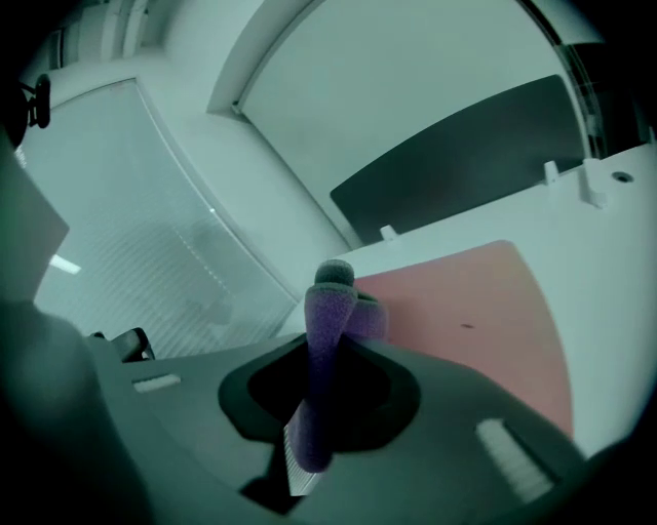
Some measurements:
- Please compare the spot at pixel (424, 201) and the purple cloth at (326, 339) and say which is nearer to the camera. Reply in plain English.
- Depth-wise, of the spot at pixel (424, 201) and the purple cloth at (326, 339), the nearer is the purple cloth at (326, 339).
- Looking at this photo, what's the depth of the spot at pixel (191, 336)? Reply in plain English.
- The distance from the camera to the spot at pixel (191, 336) is 36.3 centimetres.
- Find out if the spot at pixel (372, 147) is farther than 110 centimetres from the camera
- No
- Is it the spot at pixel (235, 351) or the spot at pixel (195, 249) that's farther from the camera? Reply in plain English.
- As for the spot at pixel (235, 351) and the spot at pixel (195, 249), the farther away is the spot at pixel (195, 249).
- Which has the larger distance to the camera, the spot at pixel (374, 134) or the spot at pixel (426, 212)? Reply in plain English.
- Of the spot at pixel (374, 134) and the spot at pixel (426, 212), the one with the larger depth is the spot at pixel (374, 134).
